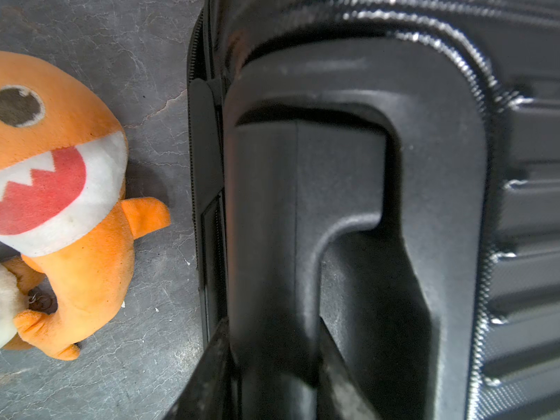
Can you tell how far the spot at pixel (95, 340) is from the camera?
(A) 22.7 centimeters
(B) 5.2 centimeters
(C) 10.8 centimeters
(A)
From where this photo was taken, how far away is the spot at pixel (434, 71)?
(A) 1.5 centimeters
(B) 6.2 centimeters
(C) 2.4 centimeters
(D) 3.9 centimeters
(B)
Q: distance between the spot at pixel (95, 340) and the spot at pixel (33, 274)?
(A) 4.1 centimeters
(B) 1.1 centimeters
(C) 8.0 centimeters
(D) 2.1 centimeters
(C)
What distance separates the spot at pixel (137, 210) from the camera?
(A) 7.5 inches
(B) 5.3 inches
(A)
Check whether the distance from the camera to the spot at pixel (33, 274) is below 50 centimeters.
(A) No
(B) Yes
(B)
